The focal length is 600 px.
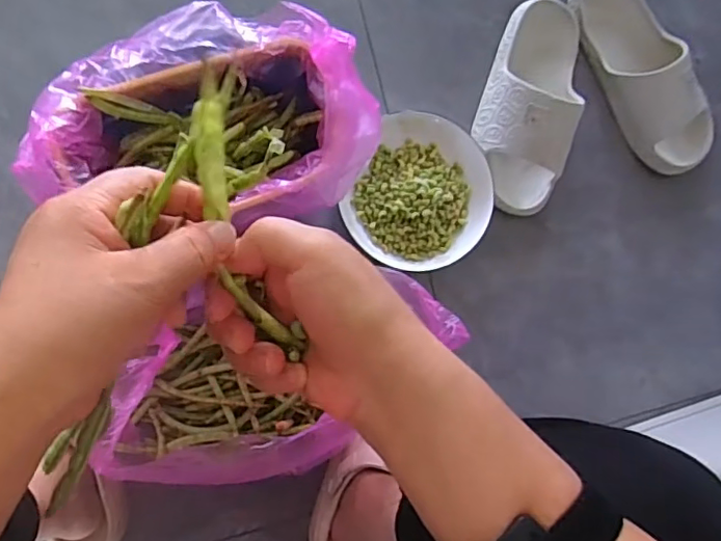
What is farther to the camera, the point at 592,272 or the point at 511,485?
the point at 592,272

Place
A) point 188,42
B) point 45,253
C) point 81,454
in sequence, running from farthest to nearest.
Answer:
point 188,42
point 81,454
point 45,253

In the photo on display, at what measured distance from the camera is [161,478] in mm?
494

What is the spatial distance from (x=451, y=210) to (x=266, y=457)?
0.363m

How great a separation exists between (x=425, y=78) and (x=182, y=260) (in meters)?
0.612

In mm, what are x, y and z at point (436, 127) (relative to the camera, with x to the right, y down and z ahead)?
(88, -169, 724)

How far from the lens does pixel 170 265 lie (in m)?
0.225

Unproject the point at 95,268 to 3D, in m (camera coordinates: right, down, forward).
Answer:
(-0.097, -0.001, 0.211)

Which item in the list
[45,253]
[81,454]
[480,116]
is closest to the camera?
[45,253]

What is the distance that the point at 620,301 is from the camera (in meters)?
0.806

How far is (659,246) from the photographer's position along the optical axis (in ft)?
2.708

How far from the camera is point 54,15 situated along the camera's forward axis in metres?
0.671

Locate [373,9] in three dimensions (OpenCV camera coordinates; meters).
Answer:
(0.014, -0.325, 0.763)

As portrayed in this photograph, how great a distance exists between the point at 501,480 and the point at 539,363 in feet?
1.769

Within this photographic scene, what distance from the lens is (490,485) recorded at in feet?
0.781

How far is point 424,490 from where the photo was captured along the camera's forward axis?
0.802 feet

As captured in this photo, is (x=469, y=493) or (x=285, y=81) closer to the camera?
(x=469, y=493)

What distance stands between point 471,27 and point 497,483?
0.682 m

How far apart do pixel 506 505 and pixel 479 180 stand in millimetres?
536

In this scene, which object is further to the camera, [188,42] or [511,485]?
[188,42]

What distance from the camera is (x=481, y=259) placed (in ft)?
2.449

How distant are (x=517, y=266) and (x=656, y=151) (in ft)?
0.743

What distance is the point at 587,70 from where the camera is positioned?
0.782 meters
